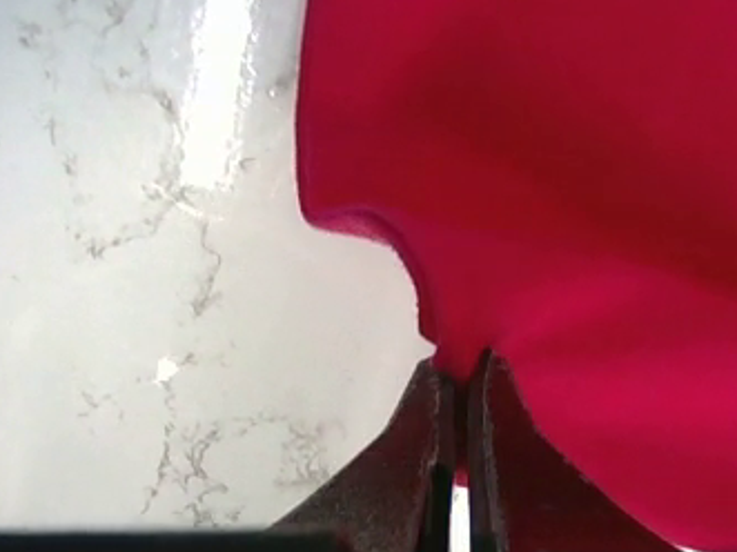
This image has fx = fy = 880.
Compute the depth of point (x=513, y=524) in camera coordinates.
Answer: 7.7 centimetres
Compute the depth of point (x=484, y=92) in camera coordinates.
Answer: 21.7 centimetres
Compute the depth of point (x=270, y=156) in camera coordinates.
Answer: 22.9 centimetres
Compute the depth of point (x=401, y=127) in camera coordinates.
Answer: 22.2 centimetres
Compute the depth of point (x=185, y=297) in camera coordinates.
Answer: 25.3 centimetres
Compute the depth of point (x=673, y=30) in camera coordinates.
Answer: 20.6 centimetres
